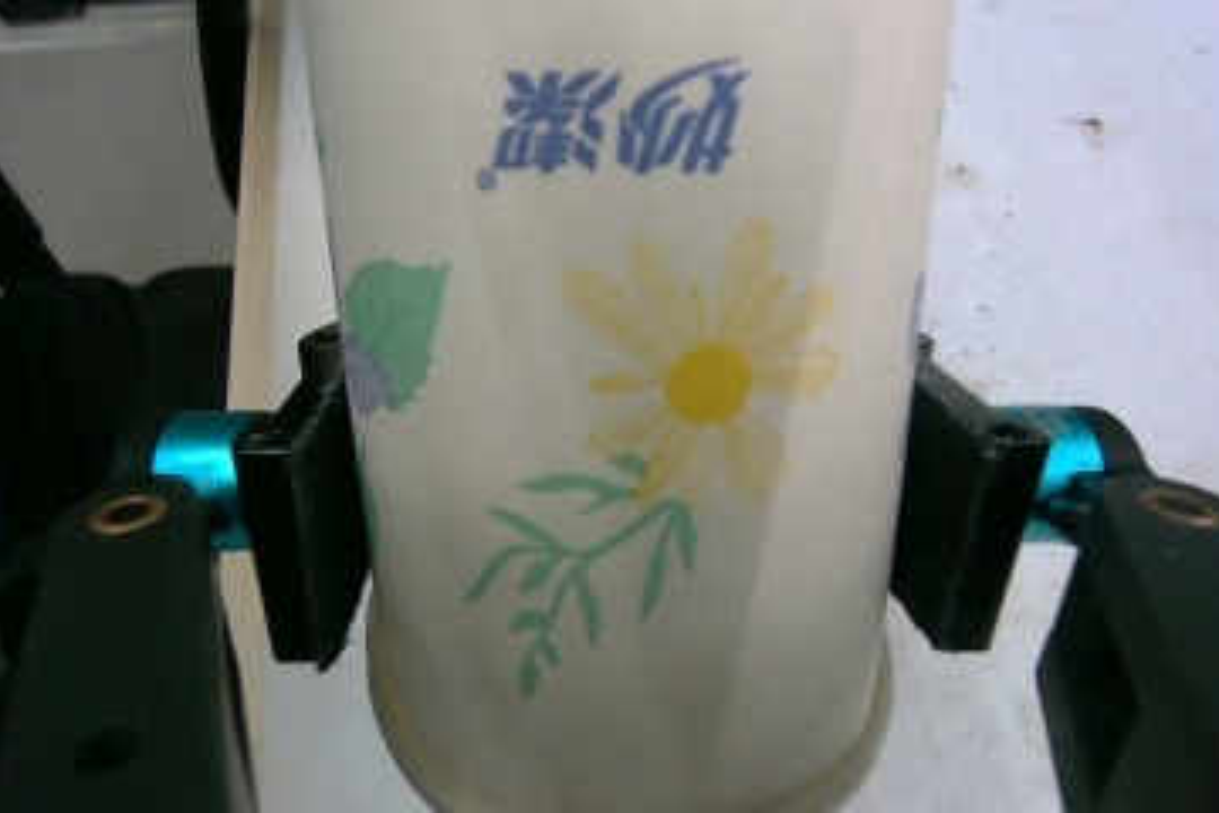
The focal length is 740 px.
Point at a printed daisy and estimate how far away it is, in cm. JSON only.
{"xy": [719, 350], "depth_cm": 6.4}
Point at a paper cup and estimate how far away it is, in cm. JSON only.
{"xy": [631, 174], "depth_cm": 6.0}
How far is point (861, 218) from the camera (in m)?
0.064
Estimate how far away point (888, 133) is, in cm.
6.2
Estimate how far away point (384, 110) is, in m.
0.062
